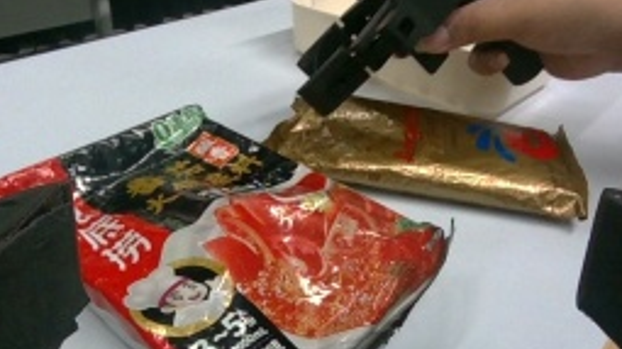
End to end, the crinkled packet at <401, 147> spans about 19 cm.
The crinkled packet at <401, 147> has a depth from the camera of 33 cm.
